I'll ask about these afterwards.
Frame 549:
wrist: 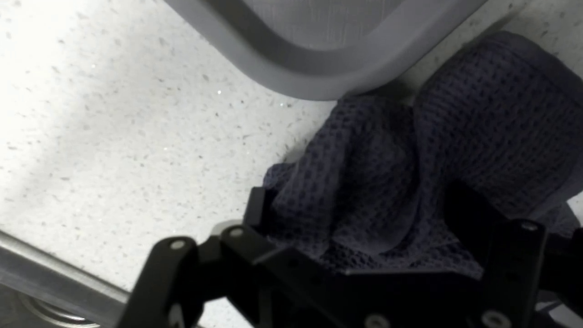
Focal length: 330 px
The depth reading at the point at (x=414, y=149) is 140 millimetres.
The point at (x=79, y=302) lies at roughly 236 millimetres from the camera.
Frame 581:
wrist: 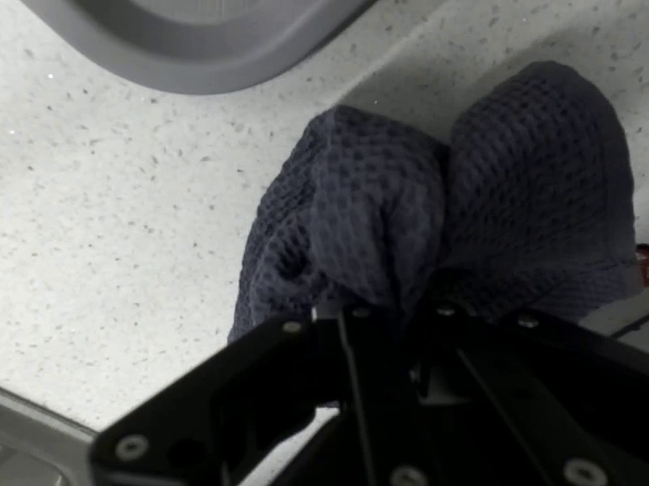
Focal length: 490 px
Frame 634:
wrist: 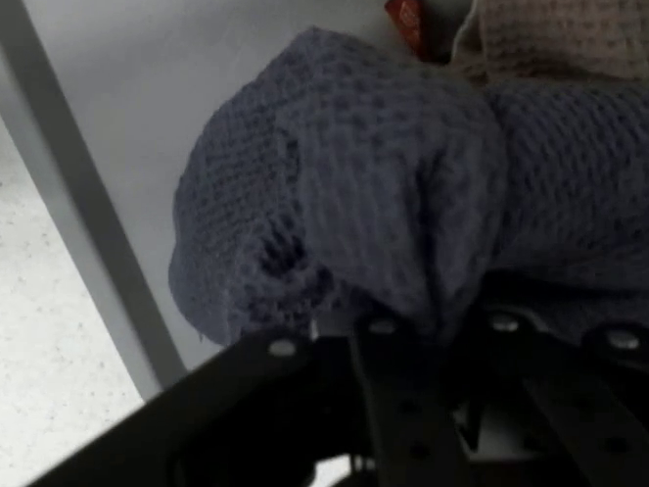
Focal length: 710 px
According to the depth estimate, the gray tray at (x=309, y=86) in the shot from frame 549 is 152 millimetres from the camera.
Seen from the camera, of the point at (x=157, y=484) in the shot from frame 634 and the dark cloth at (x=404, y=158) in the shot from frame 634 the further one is the dark cloth at (x=404, y=158) in the shot from frame 634.
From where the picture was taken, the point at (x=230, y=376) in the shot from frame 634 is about 112 millimetres away.
